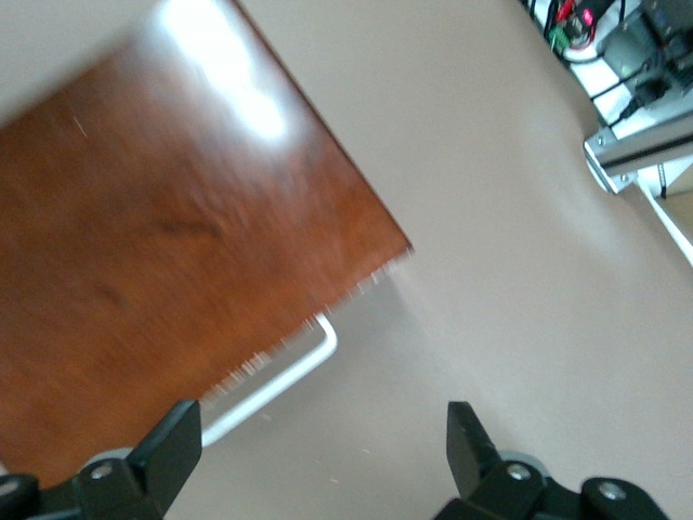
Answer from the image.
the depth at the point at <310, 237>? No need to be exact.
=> Approximately 32 centimetres.
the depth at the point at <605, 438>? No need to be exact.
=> Approximately 56 centimetres.
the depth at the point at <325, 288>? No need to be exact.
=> Approximately 32 centimetres.
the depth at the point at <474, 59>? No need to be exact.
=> Approximately 54 centimetres.
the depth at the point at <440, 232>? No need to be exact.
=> Approximately 54 centimetres.
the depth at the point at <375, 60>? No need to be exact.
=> Approximately 53 centimetres.
